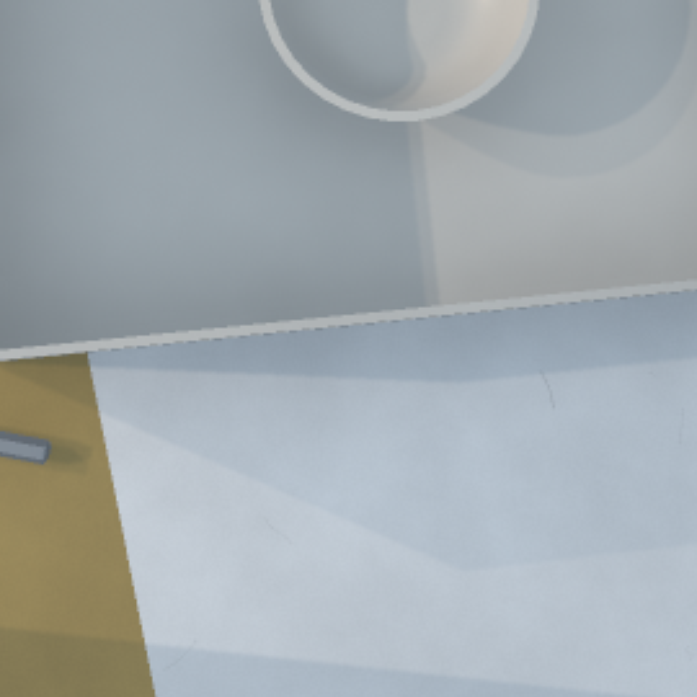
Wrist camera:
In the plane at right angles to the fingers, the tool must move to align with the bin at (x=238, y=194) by 0.044 metres left and 0.040 metres up.
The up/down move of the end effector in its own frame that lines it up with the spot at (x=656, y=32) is 0.090 metres up.
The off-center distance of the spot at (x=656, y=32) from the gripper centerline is 0.089 metres right.
